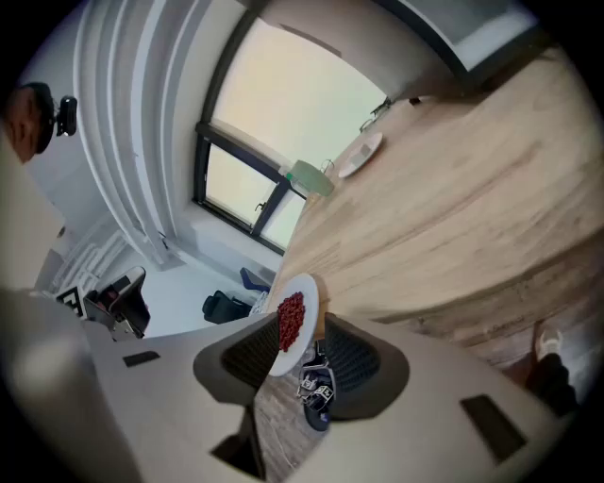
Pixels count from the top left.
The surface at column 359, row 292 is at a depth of 12 cm.
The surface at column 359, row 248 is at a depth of 16 cm.
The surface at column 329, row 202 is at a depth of 34 cm.
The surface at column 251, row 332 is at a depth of 7 cm.
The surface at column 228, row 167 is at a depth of 110 cm.
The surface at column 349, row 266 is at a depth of 16 cm.
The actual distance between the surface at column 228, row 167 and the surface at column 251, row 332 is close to 141 cm.
